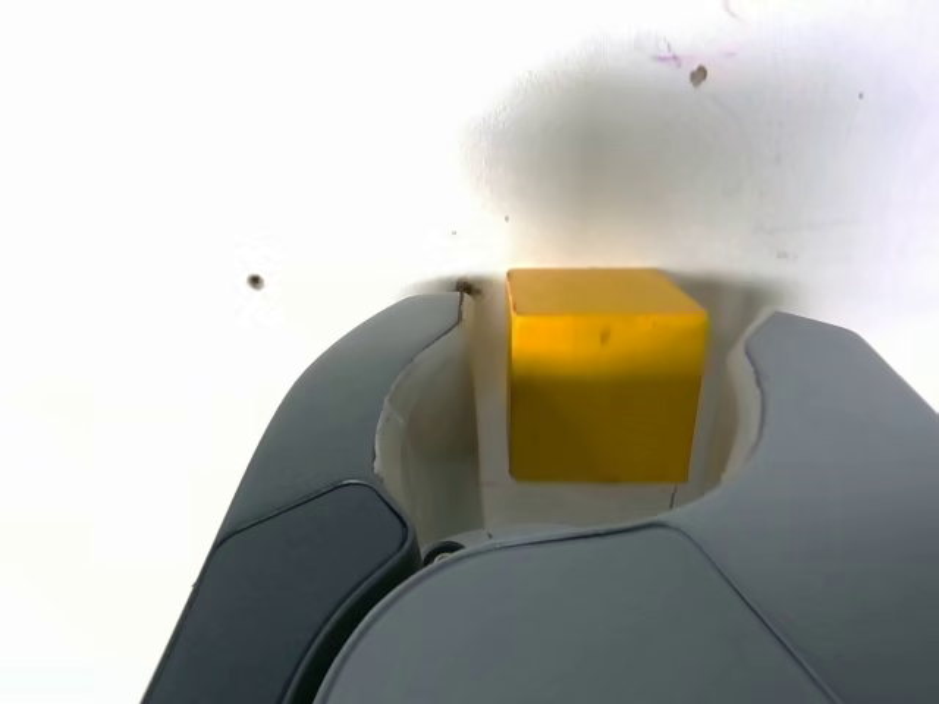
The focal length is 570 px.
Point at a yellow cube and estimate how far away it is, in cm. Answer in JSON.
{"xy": [608, 343], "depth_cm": 12.1}
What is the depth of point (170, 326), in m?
0.16
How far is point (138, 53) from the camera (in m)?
0.14
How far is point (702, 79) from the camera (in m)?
0.14
